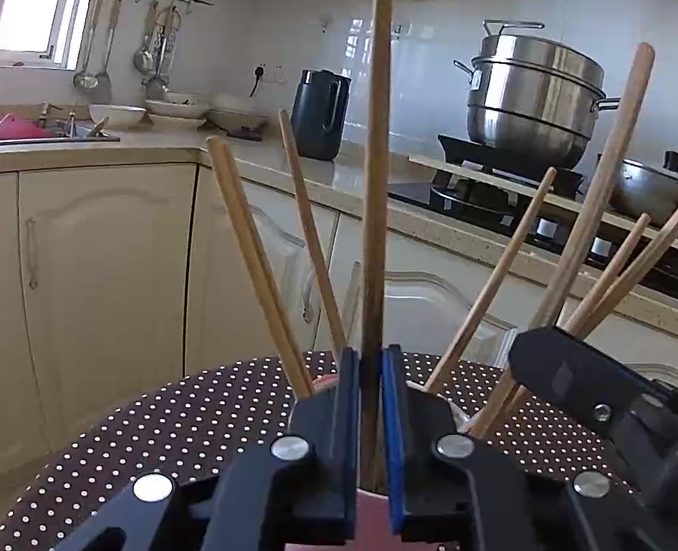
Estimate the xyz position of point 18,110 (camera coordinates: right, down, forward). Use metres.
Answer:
(-0.920, -0.444, 0.940)

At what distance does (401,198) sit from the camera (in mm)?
779

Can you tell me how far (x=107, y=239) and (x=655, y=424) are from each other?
0.945m

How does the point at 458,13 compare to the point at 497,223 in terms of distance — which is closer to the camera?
the point at 497,223

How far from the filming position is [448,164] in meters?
0.791

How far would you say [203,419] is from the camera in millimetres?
306

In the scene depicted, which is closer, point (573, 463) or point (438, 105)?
point (573, 463)

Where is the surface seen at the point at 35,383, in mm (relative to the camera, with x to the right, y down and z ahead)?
(-658, 242, 769)

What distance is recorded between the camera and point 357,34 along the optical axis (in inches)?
52.20

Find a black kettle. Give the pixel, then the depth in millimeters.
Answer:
(320, 115), 1073 millimeters

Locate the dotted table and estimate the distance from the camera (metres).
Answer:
[132, 458], 0.250 metres

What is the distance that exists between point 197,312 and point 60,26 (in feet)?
3.366

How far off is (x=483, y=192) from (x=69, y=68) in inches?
49.42

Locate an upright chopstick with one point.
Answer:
(378, 200)

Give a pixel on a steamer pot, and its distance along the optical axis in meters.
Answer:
[534, 100], 0.727 meters

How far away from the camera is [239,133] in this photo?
1.327 metres

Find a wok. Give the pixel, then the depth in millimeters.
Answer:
(670, 193), 579 millimeters

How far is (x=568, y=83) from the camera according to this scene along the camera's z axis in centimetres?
69.7

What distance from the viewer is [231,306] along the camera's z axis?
3.288ft

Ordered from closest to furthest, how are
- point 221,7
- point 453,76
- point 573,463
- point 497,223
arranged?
point 573,463, point 497,223, point 453,76, point 221,7

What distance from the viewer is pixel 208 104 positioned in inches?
54.33

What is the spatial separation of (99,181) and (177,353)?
519mm
